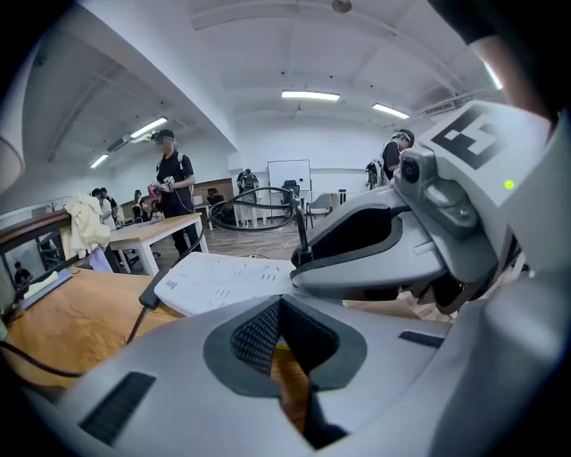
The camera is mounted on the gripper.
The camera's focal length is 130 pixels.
The camera sees the spot at pixel (274, 239) at a depth of 8.3 feet.
The camera sees the spot at pixel (227, 235) at a depth of 9.8 feet.
The camera sees the spot at pixel (305, 143) at a depth of 11.4 feet.
